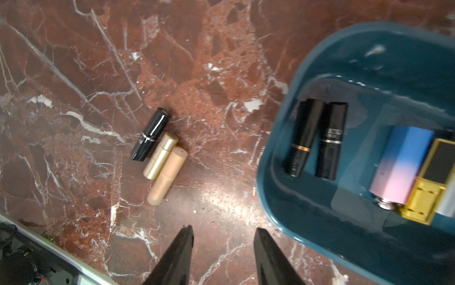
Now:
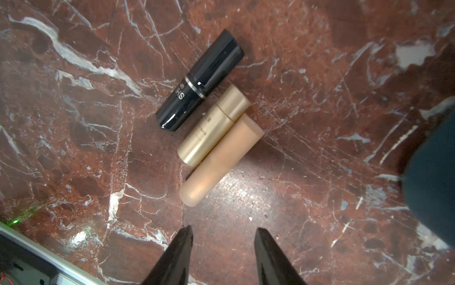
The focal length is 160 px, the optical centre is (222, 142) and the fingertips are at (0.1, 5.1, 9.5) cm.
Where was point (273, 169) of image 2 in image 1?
[200, 176]
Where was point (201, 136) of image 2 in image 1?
[154, 162]
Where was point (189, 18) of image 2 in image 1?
[145, 102]
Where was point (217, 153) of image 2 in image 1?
[163, 171]
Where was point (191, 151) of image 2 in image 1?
[150, 172]
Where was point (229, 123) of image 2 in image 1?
[167, 152]
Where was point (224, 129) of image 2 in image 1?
[165, 157]
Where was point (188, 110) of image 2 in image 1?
[147, 148]
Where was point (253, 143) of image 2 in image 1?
[182, 162]
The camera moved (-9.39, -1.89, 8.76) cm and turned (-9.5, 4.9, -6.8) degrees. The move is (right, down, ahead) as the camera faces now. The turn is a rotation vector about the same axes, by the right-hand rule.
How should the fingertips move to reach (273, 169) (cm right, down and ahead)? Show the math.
In image 1: (200, 176)
Lens distortion: small
Corrected for the turn = (200, 176) rotated by (9.5, -4.9, 6.8) degrees = (184, 146)
Shift in x = 184 - 273 = -89 px
Pixels from centre = 184 - 222 = -38 px
Depth = (focal length × move right - pixels from centre × move ahead) / shift = (160 × (-9.39) - (-38) × 8.76) / (-89) = (-1502.4 - (-332.88)) / (-89) = -1169.52 / (-89) = 13.1 cm
Right of the camera ≈ 4.2 cm
Down from the camera ≈ 2.0 cm
Offset = (right, down, depth) - fingertips = (4.2, 2.0, 13.1) - (0.1, 5.1, 9.5) = (4.1, -3.1, 3.6) cm
Is that point where the fingertips would close? no
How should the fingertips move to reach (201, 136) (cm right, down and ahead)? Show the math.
In image 1: (154, 162)
Lens distortion: small
Corrected for the turn = (154, 162) rotated by (9.5, -4.9, 6.8) degrees = (137, 126)
Shift in x = 137 - 201 = -64 px
Pixels from centre = 137 - 222 = -85 px
Depth = (focal length × move right - pixels from centre × move ahead) / shift = (160 × (-9.39) - (-85) × 8.76) / (-64) = (-1502.4 - (-744.6)) / (-64) = -757.8 / (-64) = 11.8 cm
Right of the camera = (x - centre x) × depth / focal length = (201 - 222) × 11.8 / 160 = -1.5 cm
Down from the camera = (y - centre y) × depth / focal length = (136 - 142) × 11.8 / 160 = -0.4 cm
Offset = (right, down, depth) - fingertips = (-1.5, -0.4, 11.8) - (0.1, 5.1, 9.5) = (-1.6, -5.5, 2.3) cm
Is that point where the fingertips would close? no
